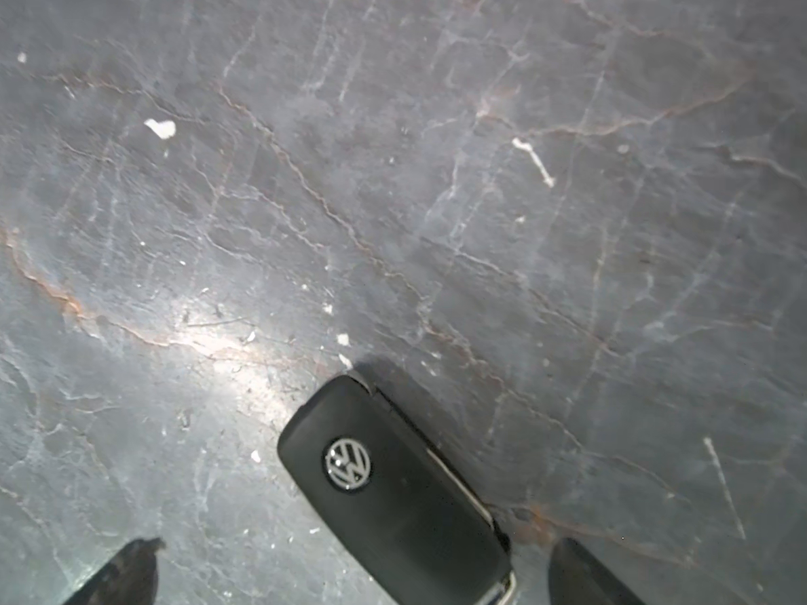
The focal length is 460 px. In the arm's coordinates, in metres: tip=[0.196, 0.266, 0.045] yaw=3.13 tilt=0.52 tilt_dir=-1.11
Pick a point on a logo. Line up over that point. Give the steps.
Logo: pixel (346, 455)
Where the gripper would land: (377, 506)
Error right in the image ≈ -0.008 m
Error up in the image ≈ 0.011 m
Image right, in the arm's axes = (cos(yaw), sin(yaw)) = (cos(3.13), sin(3.13)) = (-1.000, 0.012)
Image up, in the arm's axes = (-sin(yaw), cos(yaw)) = (-0.012, -1.000)
Move = error right · image right + error up · image up = -0.008 · (-1.000, 0.012) + 0.011 · (-0.012, -1.000) = (0.008, -0.011) m
New position = tip + move = (0.196, 0.266) + (0.008, -0.011) = (0.204, 0.255) m
Distance to move = √(0.008² + (-0.011)²) = 0.014 m
Lined up to begin with (within 0.02 m)? 0.014 < 0.02, so yes
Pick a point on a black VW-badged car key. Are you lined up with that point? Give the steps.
Black VW-badged car key: pixel (409, 520)
Where the gripper would land: (377, 506)
Error right in the image ≈ 0.008 m
Error up in the image ≈ -0.002 m
Image right, in the arm's axes = (cos(yaw), sin(yaw)) = (cos(3.13), sin(3.13)) = (-1.000, 0.012)
Image up, in the arm's axes = (-sin(yaw), cos(yaw)) = (-0.012, -1.000)
Move = error right · image right + error up · image up = 0.008 · (-1.000, 0.012) + (-0.002) · (-0.012, -1.000) = (-0.008, 0.002) m
New position = tip + move = (0.196, 0.266) + (-0.008, 0.002) = (0.188, 0.268) m
Distance to move = √((-0.008)² + 0.002²) = 0.008 m
Lined up (within 0.02 m)? 0.008 < 0.02, so yes
